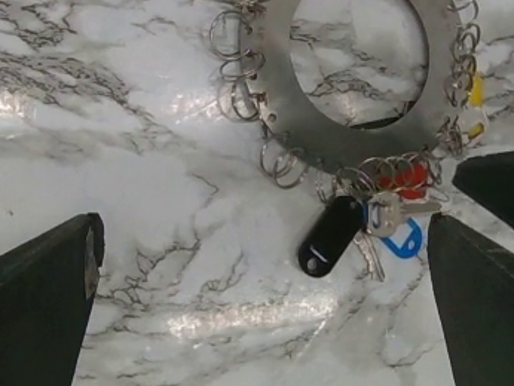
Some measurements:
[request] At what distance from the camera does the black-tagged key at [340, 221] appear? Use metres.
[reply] 0.310 m.
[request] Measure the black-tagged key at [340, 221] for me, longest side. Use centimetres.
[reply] 4.6 cm.
